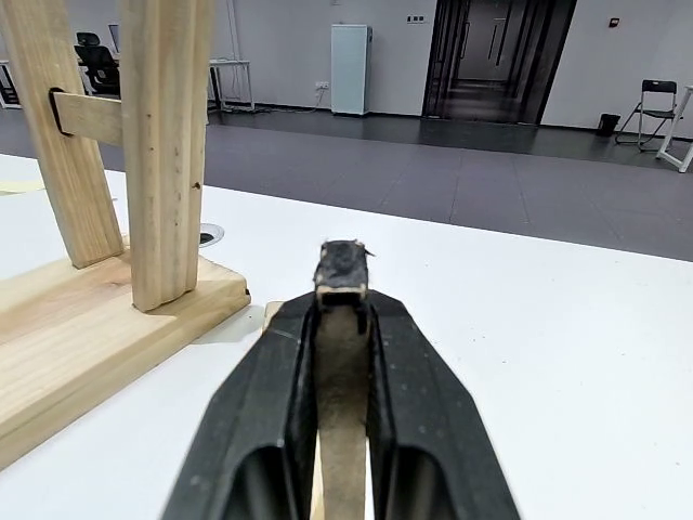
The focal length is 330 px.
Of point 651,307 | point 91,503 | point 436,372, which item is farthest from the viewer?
point 651,307

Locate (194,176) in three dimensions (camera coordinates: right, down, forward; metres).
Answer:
(-0.084, -0.057, 0.185)

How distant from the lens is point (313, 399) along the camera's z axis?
7.6 cm

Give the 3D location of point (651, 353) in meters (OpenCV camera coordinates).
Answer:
(0.213, 0.052, 0.227)

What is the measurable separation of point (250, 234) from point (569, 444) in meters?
0.324

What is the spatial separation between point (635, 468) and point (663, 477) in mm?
13

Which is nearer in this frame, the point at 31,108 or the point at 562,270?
the point at 31,108

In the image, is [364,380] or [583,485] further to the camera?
[583,485]

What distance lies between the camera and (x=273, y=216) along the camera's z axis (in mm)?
405

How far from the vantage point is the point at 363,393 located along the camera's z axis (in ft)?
0.264

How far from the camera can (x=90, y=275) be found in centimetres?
26.2

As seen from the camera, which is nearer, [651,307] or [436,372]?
[436,372]

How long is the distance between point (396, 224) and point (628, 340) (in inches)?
9.31

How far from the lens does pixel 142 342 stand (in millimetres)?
203

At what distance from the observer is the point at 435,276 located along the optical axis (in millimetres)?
300

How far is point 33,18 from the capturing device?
19.6 cm

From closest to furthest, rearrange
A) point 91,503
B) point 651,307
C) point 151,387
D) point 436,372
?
point 436,372 → point 91,503 → point 151,387 → point 651,307

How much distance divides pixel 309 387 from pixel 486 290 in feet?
0.824

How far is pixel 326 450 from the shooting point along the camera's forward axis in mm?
87

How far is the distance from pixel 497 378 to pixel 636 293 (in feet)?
0.601

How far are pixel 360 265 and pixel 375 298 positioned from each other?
0.033ft

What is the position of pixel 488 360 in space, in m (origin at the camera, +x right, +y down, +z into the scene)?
(0.096, 0.055, 0.220)

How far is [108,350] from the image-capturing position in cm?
19.6
